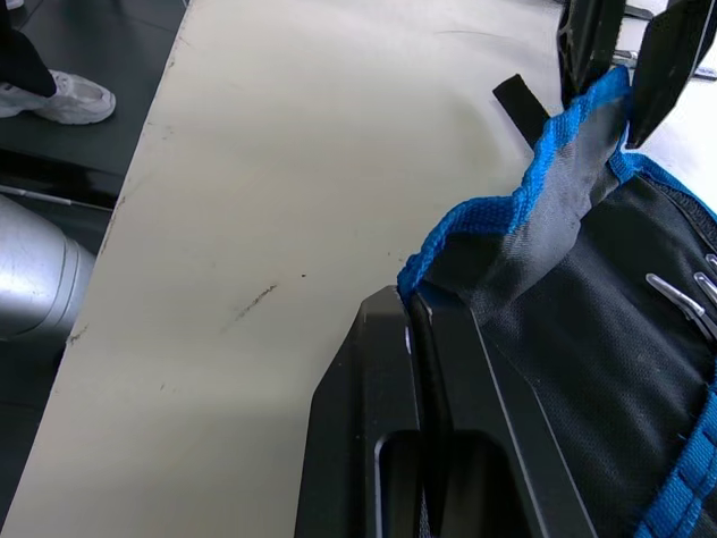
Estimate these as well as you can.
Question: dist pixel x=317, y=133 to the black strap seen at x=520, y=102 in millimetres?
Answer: 98 mm

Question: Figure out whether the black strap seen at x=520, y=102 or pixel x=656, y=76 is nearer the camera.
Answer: pixel x=656, y=76

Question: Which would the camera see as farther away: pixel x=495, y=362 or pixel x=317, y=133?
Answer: pixel x=317, y=133

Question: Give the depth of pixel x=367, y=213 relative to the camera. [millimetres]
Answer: 139 mm

